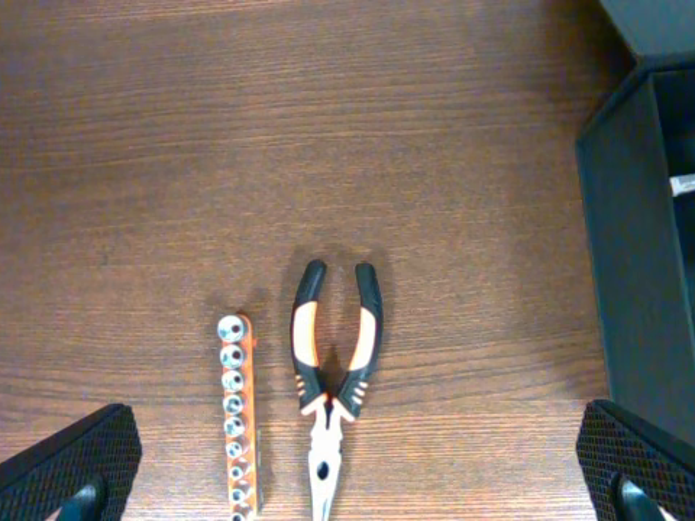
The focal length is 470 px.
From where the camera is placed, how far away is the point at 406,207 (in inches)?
11.74

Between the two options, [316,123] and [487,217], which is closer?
[487,217]

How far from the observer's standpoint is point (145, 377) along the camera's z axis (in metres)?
0.30

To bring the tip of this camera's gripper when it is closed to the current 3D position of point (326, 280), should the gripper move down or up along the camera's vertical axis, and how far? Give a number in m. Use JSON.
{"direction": "up", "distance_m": 0.022}

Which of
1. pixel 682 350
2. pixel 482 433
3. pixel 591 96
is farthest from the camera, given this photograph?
pixel 591 96

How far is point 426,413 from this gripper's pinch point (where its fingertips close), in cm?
19.7

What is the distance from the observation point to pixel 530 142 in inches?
11.63

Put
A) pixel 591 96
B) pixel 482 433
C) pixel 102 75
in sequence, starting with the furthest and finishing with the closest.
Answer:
pixel 102 75 > pixel 591 96 > pixel 482 433

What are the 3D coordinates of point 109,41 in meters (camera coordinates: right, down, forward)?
(-0.171, -0.158, 0.342)

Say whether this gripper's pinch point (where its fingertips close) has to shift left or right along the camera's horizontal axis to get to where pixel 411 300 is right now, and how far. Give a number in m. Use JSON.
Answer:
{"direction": "right", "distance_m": 0.038}

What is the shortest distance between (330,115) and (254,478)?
0.23 meters

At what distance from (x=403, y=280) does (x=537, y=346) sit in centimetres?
8.9

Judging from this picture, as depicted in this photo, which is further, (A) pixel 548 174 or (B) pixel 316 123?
(B) pixel 316 123

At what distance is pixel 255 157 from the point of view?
1.034 ft

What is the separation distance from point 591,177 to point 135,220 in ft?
0.95

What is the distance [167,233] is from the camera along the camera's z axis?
31.4 centimetres

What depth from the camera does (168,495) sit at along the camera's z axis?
288 mm

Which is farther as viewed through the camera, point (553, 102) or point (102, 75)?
point (102, 75)

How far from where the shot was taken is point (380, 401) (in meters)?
0.28

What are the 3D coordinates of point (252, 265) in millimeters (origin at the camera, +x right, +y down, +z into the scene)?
(-60, 3, 304)

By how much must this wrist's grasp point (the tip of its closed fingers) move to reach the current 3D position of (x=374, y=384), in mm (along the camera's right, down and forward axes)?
(15, 41, 189)

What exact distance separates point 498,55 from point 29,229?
338 millimetres

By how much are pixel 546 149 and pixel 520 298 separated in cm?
9.7

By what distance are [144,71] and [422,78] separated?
19.5 centimetres

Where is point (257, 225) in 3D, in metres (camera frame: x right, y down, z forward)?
(-0.058, -0.023, 0.308)

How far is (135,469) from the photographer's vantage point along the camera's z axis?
0.10 m

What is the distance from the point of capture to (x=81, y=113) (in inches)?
13.18
